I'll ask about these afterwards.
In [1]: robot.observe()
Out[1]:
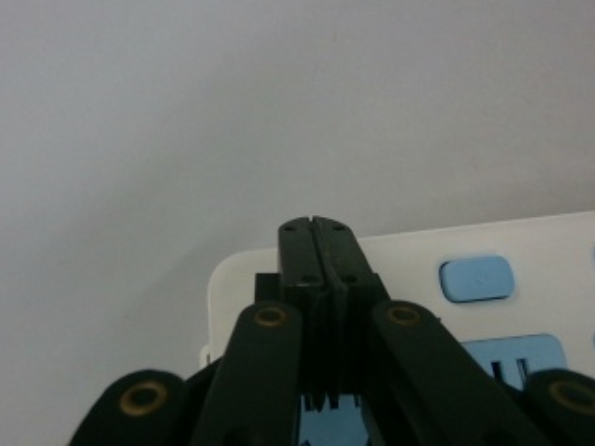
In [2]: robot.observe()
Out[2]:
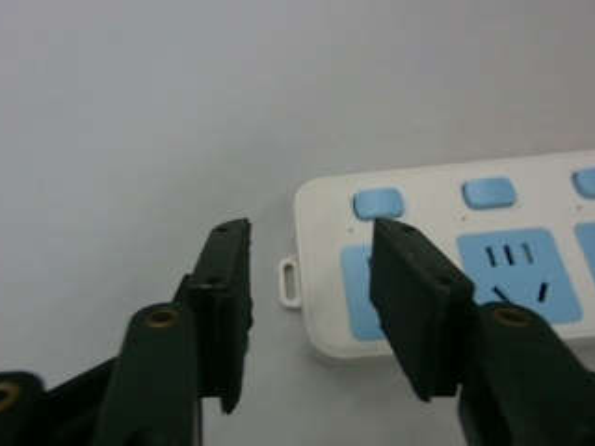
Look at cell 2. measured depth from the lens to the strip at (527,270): 0.148m
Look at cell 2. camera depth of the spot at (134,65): 0.240m
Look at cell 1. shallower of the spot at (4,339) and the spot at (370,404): the spot at (370,404)
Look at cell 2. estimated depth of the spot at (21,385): 0.058m
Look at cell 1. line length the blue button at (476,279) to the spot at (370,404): 0.056m
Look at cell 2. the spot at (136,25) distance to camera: 0.257m
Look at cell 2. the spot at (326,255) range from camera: 0.152m
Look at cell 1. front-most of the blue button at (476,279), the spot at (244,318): the spot at (244,318)
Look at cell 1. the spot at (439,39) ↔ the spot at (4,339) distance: 0.211m
